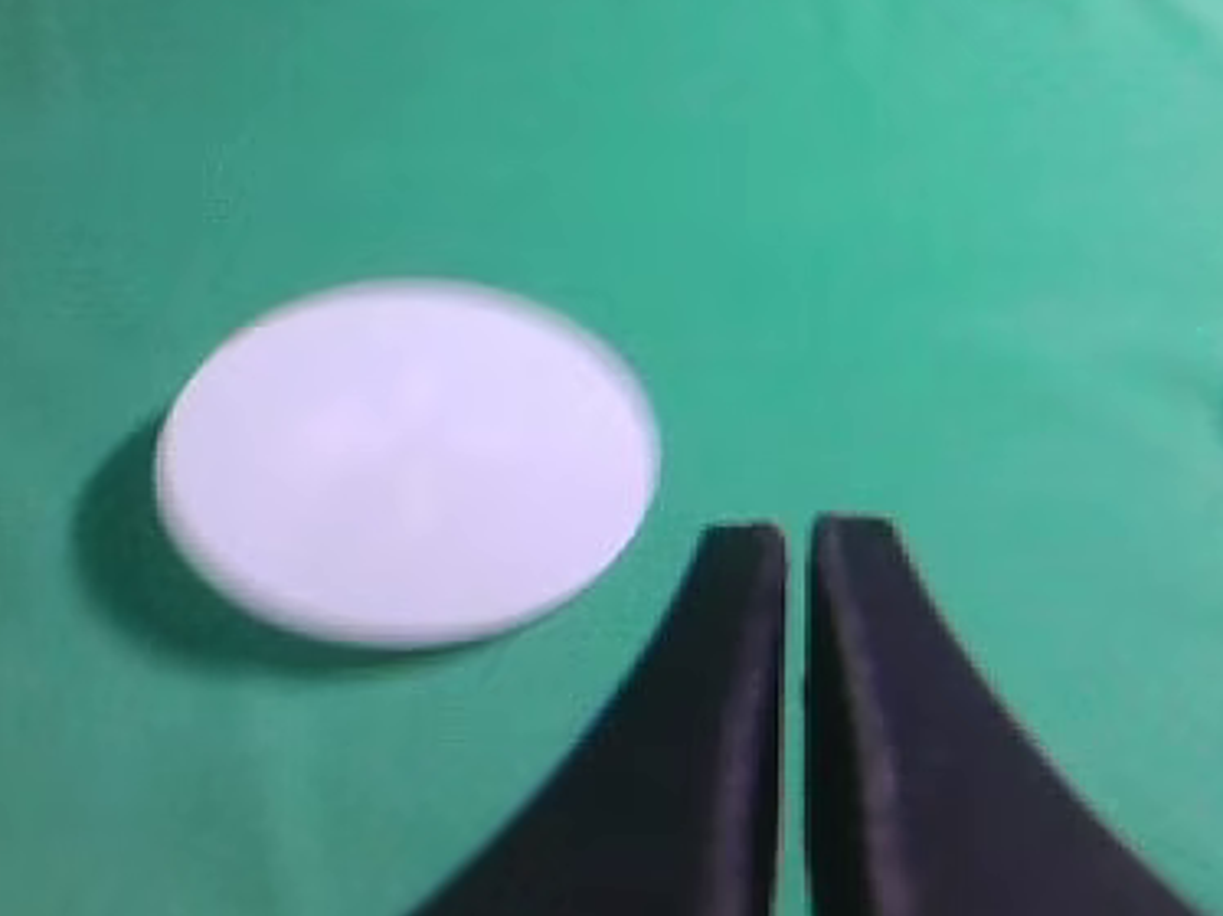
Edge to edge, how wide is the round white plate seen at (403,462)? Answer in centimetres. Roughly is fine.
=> 10 centimetres
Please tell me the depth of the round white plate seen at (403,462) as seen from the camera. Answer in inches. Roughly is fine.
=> 13 inches
